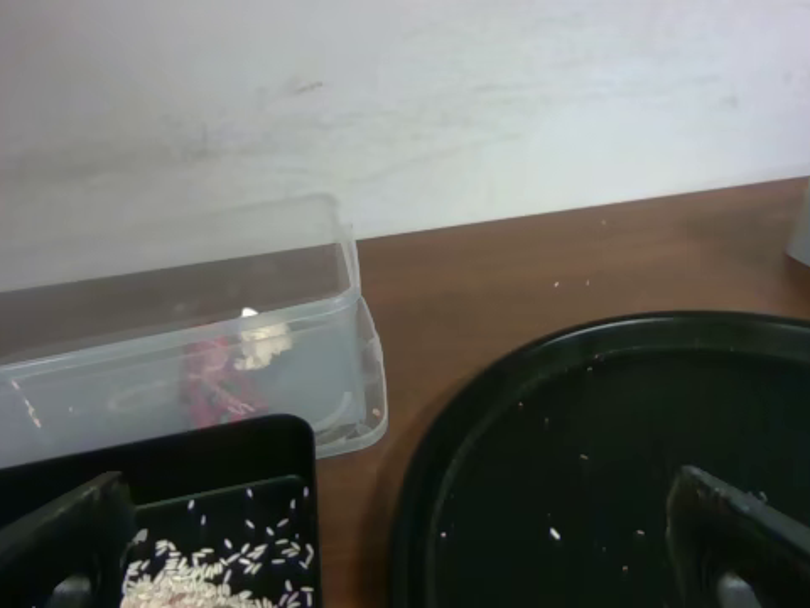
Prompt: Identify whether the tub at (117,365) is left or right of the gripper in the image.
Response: left

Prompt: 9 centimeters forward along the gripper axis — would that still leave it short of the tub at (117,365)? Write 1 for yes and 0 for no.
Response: 1

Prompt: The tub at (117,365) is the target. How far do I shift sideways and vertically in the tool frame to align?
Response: left by 15.0 centimeters and down by 8.1 centimeters

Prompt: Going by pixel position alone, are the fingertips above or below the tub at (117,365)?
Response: below

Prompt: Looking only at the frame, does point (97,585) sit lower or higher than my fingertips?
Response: lower

